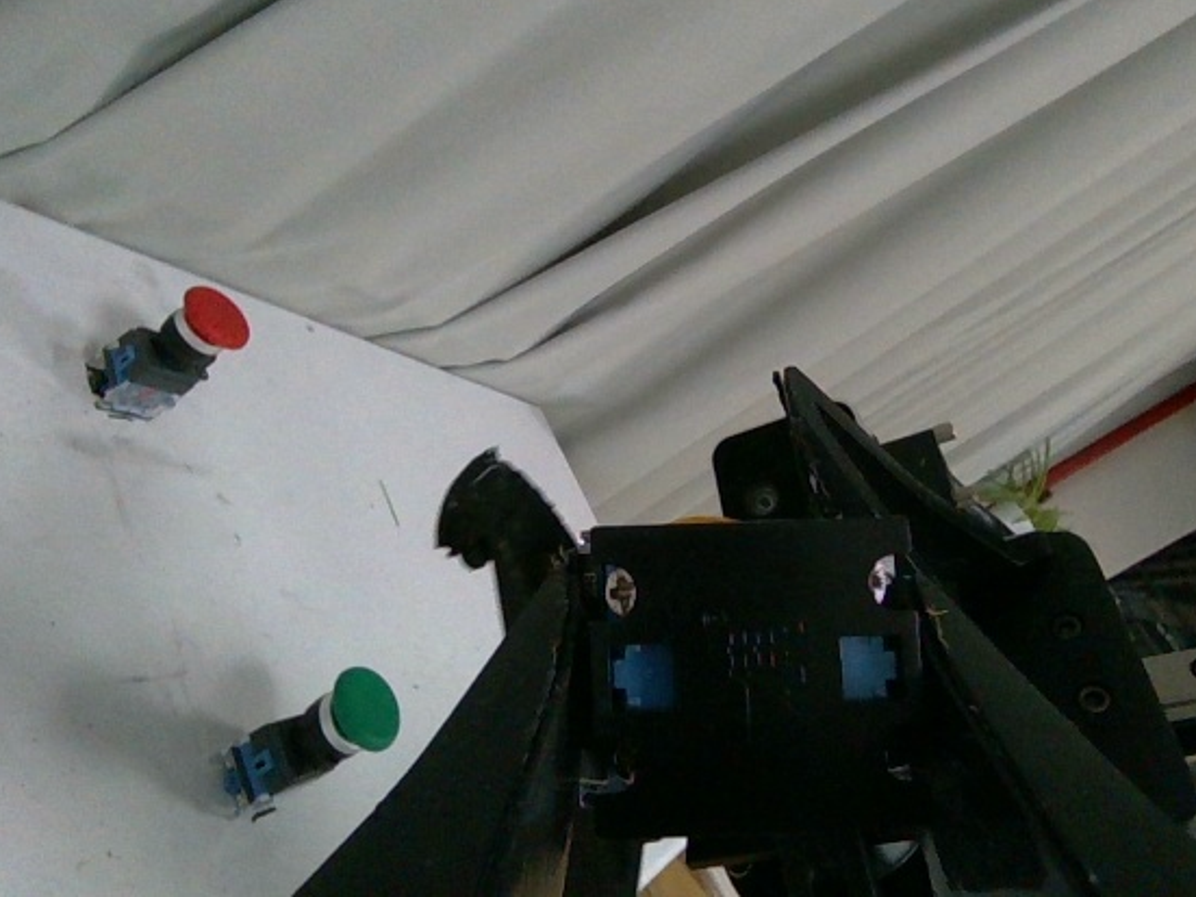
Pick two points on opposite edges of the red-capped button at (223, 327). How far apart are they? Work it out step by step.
True span: about 3.8 cm
Edges: (187, 292), (243, 347)
Span in pixels = sqrt((243 - 187)^2 + (347 - 292)^2) = 78 px
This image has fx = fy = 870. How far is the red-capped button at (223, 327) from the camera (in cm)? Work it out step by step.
Depth = focal length * true span / span in pixels = 870 * 3.8 / 78 = 42.4 cm
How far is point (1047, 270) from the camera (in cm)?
117.7
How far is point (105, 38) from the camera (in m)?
0.387
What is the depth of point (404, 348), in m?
0.759
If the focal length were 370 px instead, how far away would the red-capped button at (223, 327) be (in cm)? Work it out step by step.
Depth = focal length * true span / span in pixels = 370 * 3.8 / 78 = 18.0 cm
